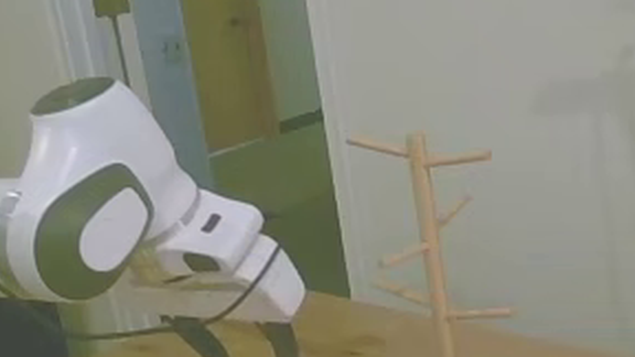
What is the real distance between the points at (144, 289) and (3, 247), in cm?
20.7
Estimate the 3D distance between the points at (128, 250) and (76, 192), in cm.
6.0
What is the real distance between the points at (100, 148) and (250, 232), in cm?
14.3
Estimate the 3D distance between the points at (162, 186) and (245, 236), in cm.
8.1
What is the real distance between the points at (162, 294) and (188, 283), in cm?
4.2
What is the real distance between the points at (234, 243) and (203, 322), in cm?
18.1
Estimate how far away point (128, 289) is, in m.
0.828
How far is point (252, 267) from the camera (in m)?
0.729
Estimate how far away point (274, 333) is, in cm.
80.2
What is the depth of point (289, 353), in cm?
83.4
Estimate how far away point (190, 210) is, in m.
0.731
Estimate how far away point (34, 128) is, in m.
0.659
